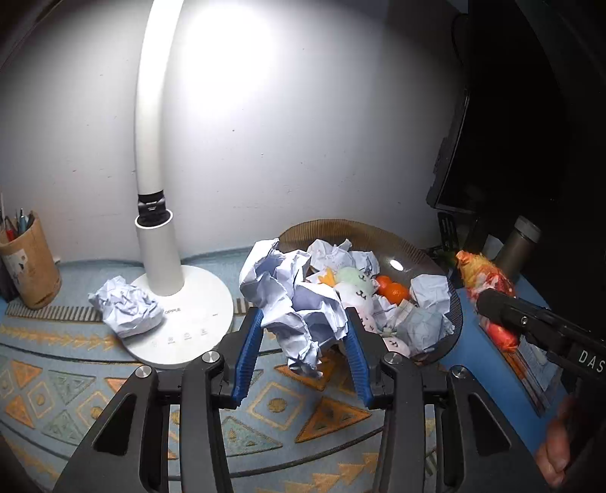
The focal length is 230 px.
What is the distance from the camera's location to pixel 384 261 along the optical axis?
1.256 feet

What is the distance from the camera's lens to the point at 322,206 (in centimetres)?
36.1

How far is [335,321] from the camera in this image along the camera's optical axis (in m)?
0.11

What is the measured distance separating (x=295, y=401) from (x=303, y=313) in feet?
0.51

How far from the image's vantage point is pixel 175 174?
25.5 centimetres

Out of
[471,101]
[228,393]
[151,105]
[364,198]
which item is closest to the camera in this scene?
[228,393]

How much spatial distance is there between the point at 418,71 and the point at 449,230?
0.33 meters

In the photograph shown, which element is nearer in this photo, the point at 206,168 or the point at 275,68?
the point at 275,68

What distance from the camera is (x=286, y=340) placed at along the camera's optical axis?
0.331ft

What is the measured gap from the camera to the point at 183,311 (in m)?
0.25

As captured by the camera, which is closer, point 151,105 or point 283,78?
point 151,105

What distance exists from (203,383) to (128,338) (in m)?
0.21

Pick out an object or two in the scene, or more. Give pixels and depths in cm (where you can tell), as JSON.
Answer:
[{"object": "blue mat", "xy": [76, 386]}, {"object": "crumpled paper ball", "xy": [291, 299], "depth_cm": 11.5}, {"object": "brown basket", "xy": [413, 258], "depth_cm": 35.9}, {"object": "white lamp", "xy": [163, 265], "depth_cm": 23.5}, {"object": "pale wall", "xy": [303, 151], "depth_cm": 29.7}]

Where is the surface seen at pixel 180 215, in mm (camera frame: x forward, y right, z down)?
(288, -166, -52)

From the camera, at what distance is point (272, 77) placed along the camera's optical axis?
222mm

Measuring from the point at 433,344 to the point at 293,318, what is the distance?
0.18 metres

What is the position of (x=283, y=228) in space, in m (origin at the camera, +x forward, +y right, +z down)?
(0.361, -0.027, -0.039)

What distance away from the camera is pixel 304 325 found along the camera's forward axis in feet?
0.34
